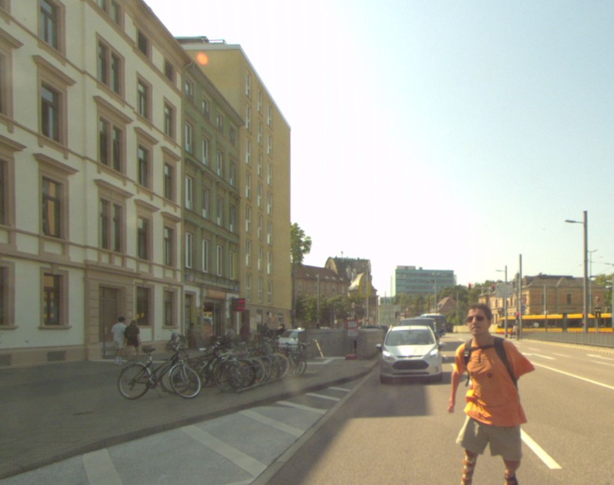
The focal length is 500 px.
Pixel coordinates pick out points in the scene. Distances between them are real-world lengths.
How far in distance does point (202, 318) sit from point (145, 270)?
658cm

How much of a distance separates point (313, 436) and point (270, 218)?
4094cm

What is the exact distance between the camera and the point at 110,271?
23.4 meters

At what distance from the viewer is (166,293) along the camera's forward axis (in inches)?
1163

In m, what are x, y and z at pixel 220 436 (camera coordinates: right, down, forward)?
(-1.28, 2.90, 7.49)

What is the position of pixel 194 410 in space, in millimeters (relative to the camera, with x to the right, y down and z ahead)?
(-2000, 3065, 9258)

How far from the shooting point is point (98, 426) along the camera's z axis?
26.6 feet

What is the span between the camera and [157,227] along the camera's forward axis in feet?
93.1

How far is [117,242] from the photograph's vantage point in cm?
2548

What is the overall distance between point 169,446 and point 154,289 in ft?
70.1

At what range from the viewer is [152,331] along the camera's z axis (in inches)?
1063

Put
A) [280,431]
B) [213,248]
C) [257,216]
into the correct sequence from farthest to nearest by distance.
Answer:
[257,216]
[213,248]
[280,431]

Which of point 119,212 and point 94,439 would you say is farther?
point 119,212

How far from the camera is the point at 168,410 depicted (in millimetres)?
9427

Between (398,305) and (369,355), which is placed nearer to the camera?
(369,355)

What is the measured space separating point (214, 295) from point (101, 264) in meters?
11.5

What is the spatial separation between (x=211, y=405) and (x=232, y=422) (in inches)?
57.0

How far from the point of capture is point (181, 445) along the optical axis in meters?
6.90

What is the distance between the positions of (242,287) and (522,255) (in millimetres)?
29290

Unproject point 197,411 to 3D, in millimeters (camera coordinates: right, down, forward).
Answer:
(-1897, 3005, 8999)

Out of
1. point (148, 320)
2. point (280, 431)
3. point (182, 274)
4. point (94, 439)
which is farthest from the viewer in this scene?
point (182, 274)

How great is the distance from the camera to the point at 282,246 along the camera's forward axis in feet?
168

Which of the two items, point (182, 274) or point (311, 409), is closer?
point (311, 409)
